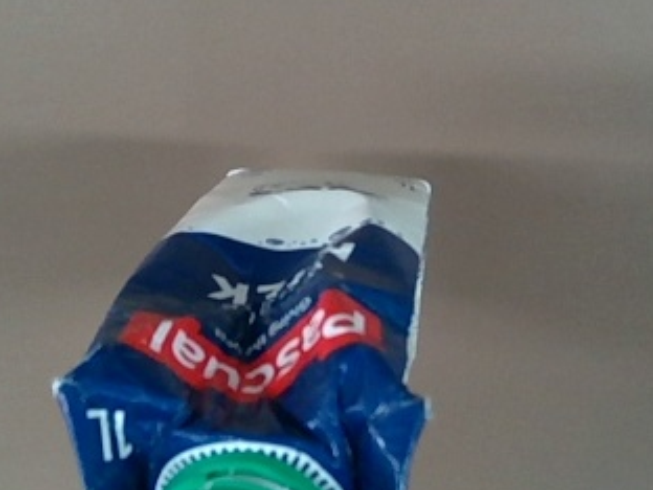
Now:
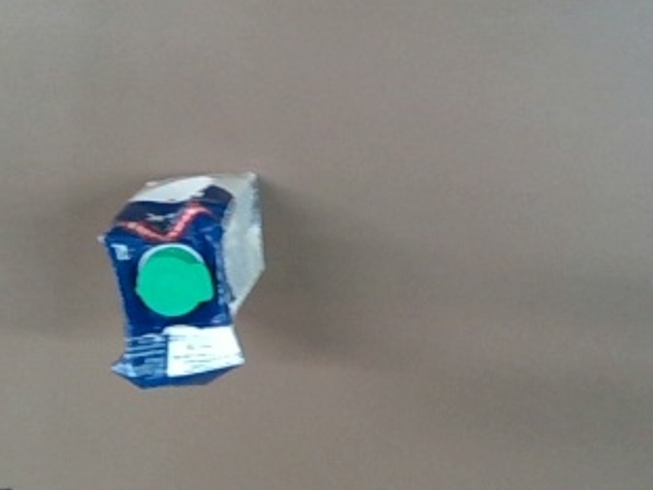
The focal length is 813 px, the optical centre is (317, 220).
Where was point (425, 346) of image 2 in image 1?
[651, 314]
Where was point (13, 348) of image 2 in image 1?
hidden
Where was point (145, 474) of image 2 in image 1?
hidden
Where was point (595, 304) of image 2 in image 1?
out of view
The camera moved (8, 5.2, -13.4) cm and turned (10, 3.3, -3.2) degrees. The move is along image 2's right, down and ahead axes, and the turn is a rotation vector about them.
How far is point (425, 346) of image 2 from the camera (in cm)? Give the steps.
Match in image 1: (651, 314)
Lens distortion: small
Corrected for the turn = (651, 314) rotated by (-10, -3.3, 3.2) degrees = (599, 476)
Shift in x = 599 - 425 = 174 px
Pixels from centre = 599 - 317 = 282 px
Depth = (focal length × move right - pixels from centre × move ahead) / shift = (813 × 8 - 282 × (-13.4)) / 174 = (6504 - (-3778.8)) / 174 = 10282.8 / 174 = 59.1 cm
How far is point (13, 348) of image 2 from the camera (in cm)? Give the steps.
Match in image 1: hidden, so can't triangulate
Depth by eye ≈ 58.2 cm
